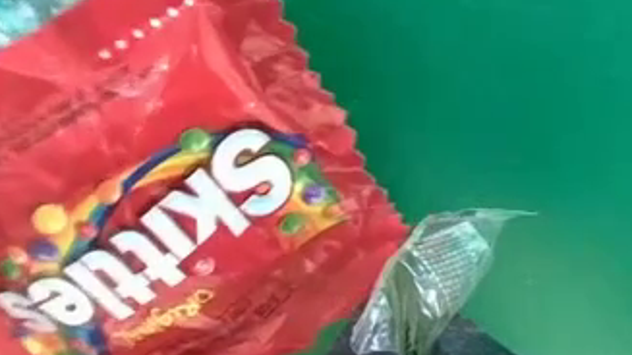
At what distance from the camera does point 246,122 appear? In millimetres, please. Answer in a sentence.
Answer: The depth of point 246,122 is 101 mm.
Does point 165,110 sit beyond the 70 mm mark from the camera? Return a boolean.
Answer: True
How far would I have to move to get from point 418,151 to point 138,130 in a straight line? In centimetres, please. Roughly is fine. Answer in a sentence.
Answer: The actual distance between point 418,151 and point 138,130 is close to 5 cm.
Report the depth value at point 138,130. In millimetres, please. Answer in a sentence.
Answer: Looking through the camera, point 138,130 is about 99 mm away.
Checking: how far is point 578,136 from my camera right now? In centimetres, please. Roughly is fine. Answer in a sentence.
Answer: Point 578,136 appears at a camera distance of 11 cm.
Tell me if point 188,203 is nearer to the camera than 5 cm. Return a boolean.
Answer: False
